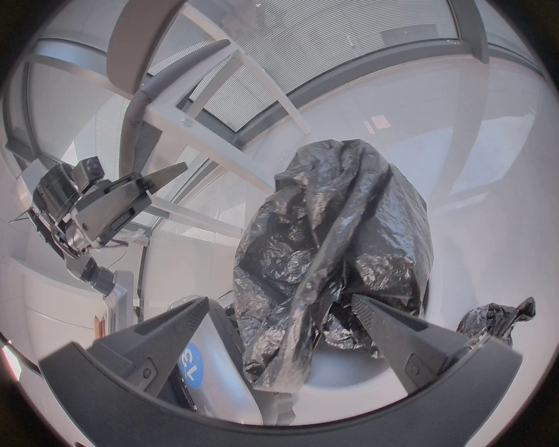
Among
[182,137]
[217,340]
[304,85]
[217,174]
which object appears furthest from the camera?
[217,174]

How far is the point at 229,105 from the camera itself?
649 mm

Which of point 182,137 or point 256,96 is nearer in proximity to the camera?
point 182,137

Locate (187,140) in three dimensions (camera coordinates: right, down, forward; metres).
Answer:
(-0.120, -0.108, 0.163)

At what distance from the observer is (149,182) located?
0.150 metres

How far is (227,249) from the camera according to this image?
2.142 feet

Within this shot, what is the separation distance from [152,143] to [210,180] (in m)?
0.948

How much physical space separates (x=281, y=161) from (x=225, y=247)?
0.451 metres

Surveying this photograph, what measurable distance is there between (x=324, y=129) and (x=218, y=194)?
68.6 centimetres

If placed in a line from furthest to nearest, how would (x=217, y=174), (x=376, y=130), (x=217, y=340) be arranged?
1. (x=217, y=174)
2. (x=376, y=130)
3. (x=217, y=340)

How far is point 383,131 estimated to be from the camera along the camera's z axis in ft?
1.145

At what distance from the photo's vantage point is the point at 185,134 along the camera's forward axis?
0.154 m

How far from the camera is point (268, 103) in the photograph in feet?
2.127

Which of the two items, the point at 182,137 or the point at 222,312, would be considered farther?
the point at 222,312

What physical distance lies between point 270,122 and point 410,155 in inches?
25.54

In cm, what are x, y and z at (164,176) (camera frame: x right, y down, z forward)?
(-14.5, -5.9, 15.7)

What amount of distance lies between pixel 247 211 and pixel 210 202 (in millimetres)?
418

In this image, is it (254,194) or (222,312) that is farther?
(254,194)

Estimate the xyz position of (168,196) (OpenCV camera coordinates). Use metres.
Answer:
(-1.197, -0.299, 1.395)

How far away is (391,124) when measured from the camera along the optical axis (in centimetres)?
33.4

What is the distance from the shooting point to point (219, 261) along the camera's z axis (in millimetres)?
671

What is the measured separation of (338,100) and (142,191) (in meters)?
0.711

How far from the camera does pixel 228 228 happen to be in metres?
0.567
